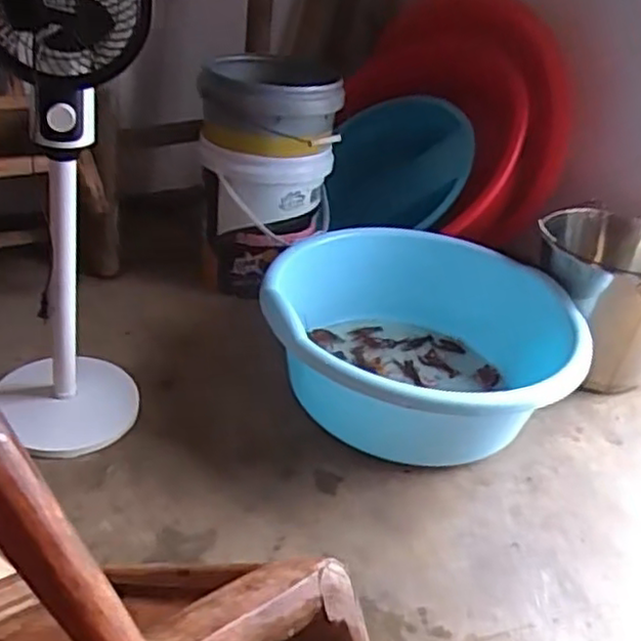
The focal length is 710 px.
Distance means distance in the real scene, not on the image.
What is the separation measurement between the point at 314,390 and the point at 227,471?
187 millimetres

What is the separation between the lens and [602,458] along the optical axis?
4.329 feet

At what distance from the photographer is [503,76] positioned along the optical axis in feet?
5.47

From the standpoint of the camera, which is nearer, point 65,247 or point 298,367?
point 65,247

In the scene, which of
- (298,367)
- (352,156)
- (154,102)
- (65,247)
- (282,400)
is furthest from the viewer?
(352,156)

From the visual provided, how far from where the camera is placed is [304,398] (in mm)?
1183

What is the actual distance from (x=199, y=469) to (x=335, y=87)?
0.74m

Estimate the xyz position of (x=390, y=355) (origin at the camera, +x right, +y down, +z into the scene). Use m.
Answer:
(0.139, 0.069, 1.433)

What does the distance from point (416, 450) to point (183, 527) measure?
1.301 ft

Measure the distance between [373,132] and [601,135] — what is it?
50.9 centimetres

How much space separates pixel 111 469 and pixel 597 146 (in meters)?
1.22

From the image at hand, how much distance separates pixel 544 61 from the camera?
158.6cm

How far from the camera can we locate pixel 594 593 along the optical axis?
1088mm

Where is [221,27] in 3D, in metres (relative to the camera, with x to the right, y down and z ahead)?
(-0.194, -0.578, 1.349)

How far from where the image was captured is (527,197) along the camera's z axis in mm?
1675

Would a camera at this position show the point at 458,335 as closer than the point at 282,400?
No

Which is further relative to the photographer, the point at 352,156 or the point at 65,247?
the point at 352,156

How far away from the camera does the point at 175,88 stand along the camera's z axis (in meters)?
1.40

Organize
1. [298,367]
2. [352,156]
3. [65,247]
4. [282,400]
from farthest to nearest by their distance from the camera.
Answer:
[352,156], [282,400], [298,367], [65,247]

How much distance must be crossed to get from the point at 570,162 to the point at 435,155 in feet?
0.99

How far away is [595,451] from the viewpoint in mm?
1327

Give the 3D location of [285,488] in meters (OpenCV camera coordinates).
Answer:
(-0.056, 0.260, 1.124)

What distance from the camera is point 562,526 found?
3.841 feet
